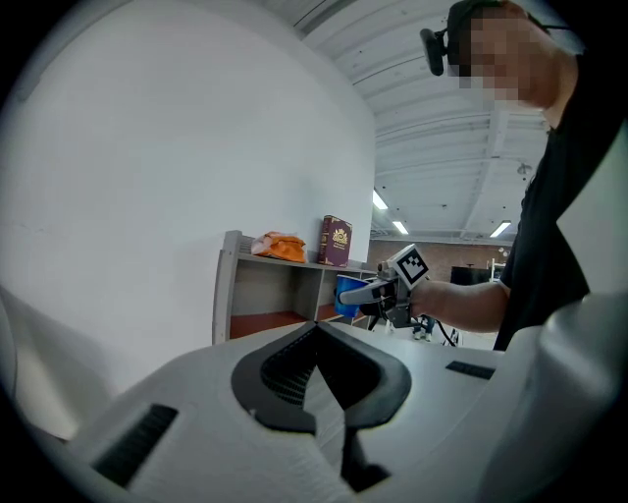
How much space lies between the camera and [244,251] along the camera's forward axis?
17.28 inches

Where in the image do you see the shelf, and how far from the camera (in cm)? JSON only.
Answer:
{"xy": [233, 264], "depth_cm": 31.0}

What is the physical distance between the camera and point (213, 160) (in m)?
0.36

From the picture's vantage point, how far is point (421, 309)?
0.25 metres

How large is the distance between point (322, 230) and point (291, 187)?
233 mm

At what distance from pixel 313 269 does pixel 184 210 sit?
0.46m

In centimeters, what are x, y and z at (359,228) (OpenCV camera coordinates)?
(31.3, -14.7, 98.8)

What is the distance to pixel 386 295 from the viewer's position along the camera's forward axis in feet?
0.84

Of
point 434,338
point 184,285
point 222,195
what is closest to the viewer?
point 184,285

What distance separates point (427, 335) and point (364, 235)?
287.2cm

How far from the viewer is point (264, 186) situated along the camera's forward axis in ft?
1.60

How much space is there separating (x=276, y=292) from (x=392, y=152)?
2308mm

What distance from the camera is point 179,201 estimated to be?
30.9cm

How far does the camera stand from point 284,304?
57.5 cm

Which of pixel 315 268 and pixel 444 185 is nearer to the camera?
pixel 315 268

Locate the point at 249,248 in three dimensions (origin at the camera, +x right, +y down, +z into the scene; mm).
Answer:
(-204, -6, 449)

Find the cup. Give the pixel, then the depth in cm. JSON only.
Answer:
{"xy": [346, 308], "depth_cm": 27.8}

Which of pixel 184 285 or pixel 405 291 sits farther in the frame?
pixel 184 285

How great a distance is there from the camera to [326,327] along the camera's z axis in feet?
0.32
